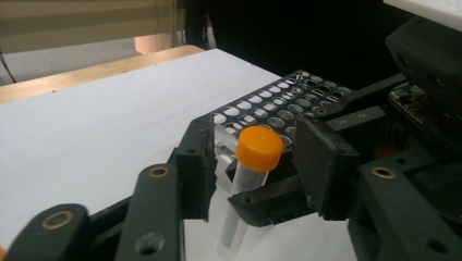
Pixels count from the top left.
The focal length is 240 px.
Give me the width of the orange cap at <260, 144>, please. That'd be about 0.020 m.
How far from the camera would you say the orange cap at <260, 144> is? Maybe 0.104 m.
